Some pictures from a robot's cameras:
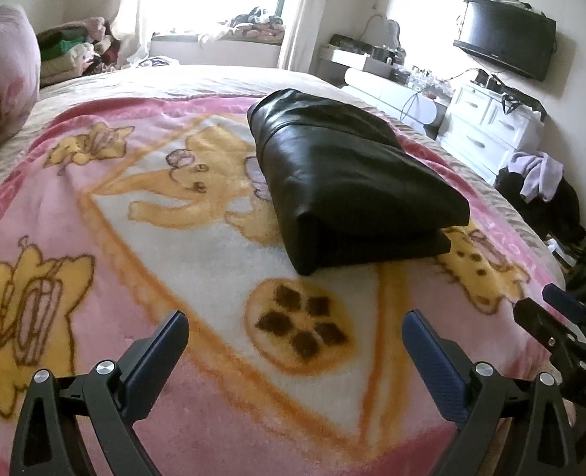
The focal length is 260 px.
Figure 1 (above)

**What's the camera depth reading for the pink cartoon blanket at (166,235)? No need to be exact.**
24 cm

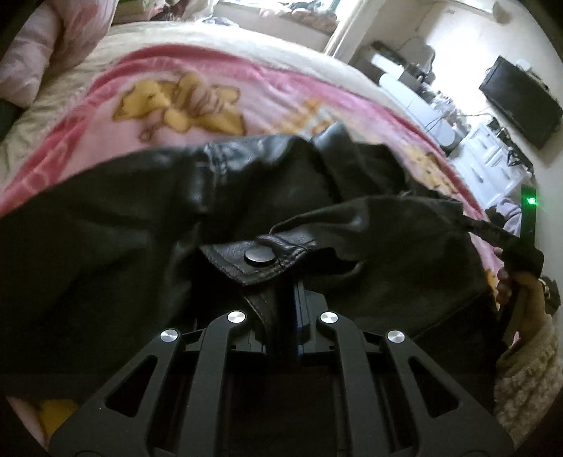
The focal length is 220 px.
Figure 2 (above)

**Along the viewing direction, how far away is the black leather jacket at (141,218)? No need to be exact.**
12 cm

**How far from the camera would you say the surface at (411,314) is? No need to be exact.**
16 cm

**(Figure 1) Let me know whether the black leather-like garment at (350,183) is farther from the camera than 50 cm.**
no

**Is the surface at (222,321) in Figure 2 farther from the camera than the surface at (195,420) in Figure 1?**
no

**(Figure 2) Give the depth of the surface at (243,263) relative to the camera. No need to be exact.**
11 cm

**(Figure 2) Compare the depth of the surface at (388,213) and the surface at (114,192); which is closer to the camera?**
the surface at (114,192)

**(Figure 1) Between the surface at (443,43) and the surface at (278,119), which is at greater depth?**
the surface at (443,43)

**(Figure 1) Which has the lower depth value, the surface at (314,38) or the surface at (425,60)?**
the surface at (425,60)

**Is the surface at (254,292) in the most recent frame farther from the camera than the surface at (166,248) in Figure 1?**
no

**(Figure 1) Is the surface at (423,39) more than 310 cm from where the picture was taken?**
no

